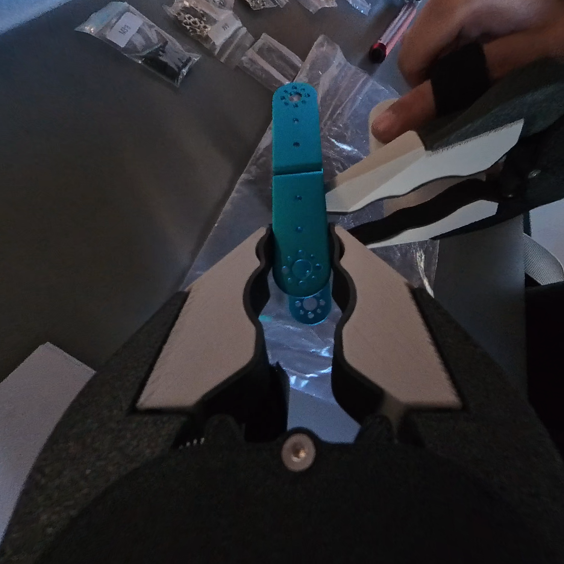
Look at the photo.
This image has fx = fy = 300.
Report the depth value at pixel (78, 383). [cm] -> About 13.5 cm
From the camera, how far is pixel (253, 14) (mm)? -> About 246 mm
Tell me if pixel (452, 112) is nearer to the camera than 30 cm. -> Yes
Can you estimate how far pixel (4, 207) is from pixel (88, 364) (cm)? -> About 7.9 cm
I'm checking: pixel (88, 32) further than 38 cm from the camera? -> No
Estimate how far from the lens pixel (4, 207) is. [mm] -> About 140 mm
